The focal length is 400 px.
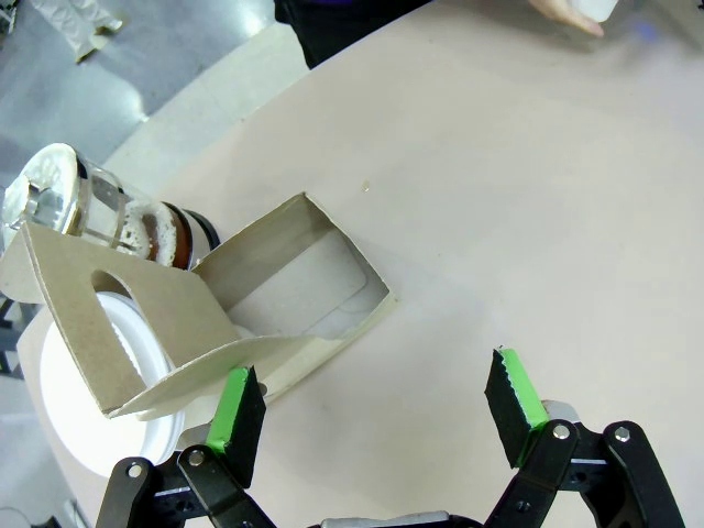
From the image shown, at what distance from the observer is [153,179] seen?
4.623 ft

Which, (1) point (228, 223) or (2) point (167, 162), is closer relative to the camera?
(1) point (228, 223)

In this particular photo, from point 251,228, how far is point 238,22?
166.0cm

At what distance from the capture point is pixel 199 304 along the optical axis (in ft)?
0.71

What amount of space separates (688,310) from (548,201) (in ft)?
0.54

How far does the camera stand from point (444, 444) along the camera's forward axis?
0.28 metres

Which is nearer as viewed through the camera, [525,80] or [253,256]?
[253,256]

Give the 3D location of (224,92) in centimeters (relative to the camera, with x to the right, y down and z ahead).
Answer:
(-50.0, -69.7, 141.6)

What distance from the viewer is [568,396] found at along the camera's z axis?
269 mm

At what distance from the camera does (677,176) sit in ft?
0.91

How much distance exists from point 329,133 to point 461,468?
30.4cm

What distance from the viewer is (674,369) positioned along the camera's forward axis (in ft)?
0.82

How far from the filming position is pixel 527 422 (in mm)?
95

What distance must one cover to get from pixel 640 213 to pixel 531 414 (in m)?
0.29

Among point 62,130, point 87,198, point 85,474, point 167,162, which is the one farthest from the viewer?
point 62,130

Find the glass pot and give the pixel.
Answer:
(95, 210)

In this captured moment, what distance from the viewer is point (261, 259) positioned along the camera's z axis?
0.985 feet

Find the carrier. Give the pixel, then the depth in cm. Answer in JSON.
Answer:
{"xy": [287, 303], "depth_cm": 32.6}

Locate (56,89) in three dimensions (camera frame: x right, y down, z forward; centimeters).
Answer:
(-167.3, -102.2, 165.2)
